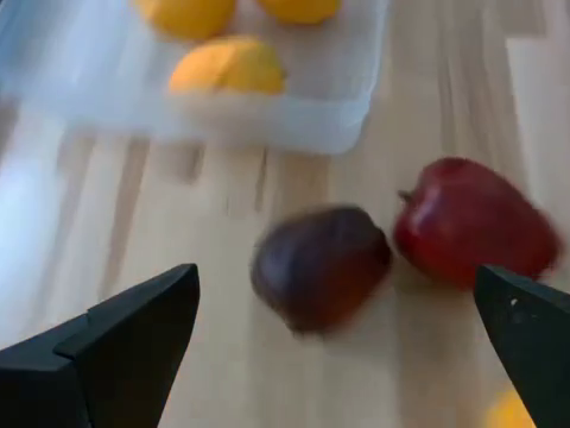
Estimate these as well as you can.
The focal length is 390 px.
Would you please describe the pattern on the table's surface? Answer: The surface has light and darker brown wood strips running along it.
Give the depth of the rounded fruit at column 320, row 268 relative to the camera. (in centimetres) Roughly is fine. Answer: It's about 18 cm away.
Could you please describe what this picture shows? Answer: A slightly blurry view shows two dark gripper fingers over a wooden surface with a dark reddish-brown fruit-like object and a red fruit between them, a translucent container of orange-yellow fruits behind, and a bit of something yellow at the lower right.
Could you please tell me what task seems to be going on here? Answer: The gripper seems to be reaching to pick up fruit-like objects from the table, perhaps to put them in the container.
